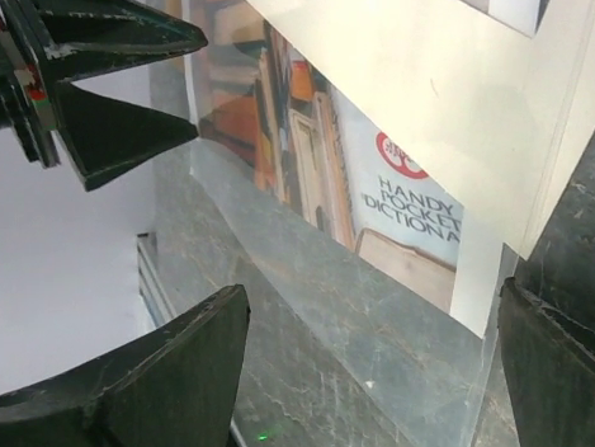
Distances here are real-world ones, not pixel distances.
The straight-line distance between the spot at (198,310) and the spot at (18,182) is 20 in.
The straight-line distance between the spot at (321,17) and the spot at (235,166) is 5 in.
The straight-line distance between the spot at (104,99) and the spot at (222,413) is 12 in.
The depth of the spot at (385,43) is 7 in.
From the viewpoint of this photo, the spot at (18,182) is 23 in away.
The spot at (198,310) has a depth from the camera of 5 in.
